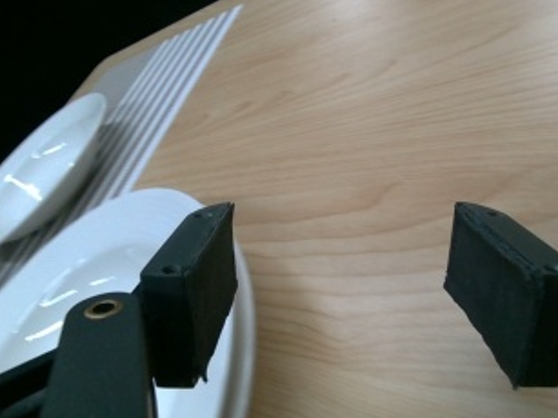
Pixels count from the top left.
**What's the distance from my viewpoint to the point at column 448, row 368? Use millimeters. Number only.**
126

**What's the distance from my viewpoint to the point at column 119, row 8? Use millimeters. Number only.**
1312

**What's the distance from my viewpoint to the point at column 449, row 129? Use millimeters. Number only.**
181

**What's the distance from my viewpoint to the point at column 508, row 133? Use millimeters. Number only.**
162

**What's the distance from my viewpoint to the point at column 199, row 42? Use millimeters. Number only.**
468

